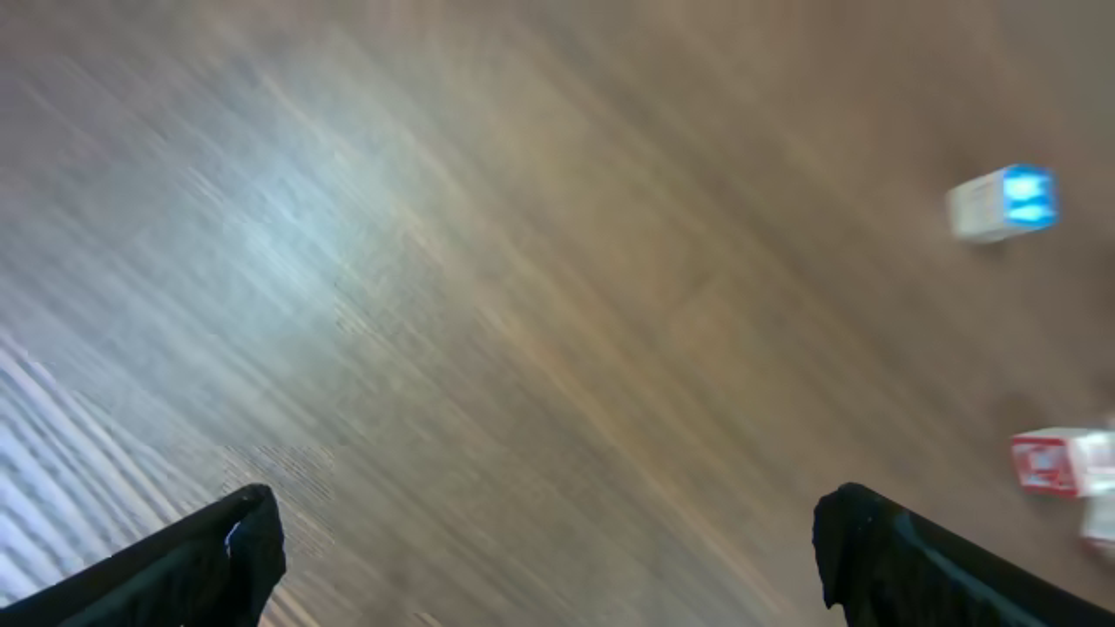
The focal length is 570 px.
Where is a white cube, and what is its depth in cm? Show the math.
Location: (1004, 202)
Edge pixels: (994, 172), (1011, 236)
Apparent span = √((1011 - 994)² + (236 - 172)²) = 66 px
Actual span ≈ 3.7 cm
Depth = focal length × actual span / apparent span = 570 × 3.7 / 66 = 32.0 cm
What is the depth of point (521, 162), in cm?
26.1
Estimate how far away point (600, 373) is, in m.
0.253
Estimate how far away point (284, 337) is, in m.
0.218
